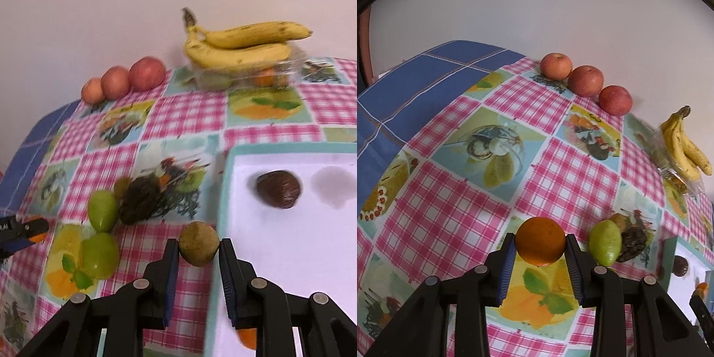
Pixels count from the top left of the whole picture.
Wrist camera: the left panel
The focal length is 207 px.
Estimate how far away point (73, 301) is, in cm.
6.0
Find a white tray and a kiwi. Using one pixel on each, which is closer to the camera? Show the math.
White tray: pixel (332, 156), depth ≈ 17.4 cm
Kiwi: pixel (199, 243), depth ≈ 10.6 cm
Comparison: 10.6 < 17.4
Answer: kiwi
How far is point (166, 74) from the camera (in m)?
0.395
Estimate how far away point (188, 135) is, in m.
0.256
